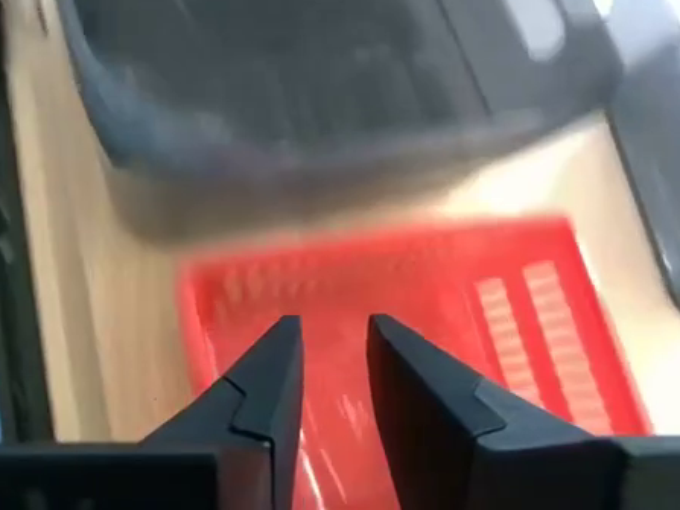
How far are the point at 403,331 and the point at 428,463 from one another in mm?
27

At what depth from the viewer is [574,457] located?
0.045 meters

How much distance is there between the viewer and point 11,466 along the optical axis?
0.031 m

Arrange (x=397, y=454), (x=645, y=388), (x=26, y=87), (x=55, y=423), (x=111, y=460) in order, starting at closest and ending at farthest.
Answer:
(x=111, y=460)
(x=397, y=454)
(x=55, y=423)
(x=26, y=87)
(x=645, y=388)

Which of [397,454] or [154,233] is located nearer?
[397,454]

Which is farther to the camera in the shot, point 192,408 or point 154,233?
point 154,233

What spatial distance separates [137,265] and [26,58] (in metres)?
0.121

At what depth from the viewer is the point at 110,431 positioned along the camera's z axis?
19.9 centimetres

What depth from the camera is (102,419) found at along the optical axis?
0.653 ft

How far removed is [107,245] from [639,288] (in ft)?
1.125

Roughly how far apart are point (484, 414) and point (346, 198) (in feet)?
0.730

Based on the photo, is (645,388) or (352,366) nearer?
(352,366)

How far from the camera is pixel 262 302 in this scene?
0.776ft

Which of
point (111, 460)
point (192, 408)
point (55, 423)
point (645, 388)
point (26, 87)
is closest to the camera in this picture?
point (111, 460)

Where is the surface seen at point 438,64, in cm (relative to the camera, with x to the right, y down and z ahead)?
(5.1, -10.0, 26.3)

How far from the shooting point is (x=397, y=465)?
0.289 feet

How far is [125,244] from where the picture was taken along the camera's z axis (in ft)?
0.740

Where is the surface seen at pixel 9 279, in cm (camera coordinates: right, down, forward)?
(-14.6, 1.1, 20.6)

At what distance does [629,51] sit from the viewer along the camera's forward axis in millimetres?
189

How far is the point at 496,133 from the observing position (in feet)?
0.700

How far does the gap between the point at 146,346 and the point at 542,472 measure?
199mm

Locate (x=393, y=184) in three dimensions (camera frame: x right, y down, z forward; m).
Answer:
(0.031, -0.042, 0.298)

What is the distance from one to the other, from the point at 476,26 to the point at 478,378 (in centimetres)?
21.6
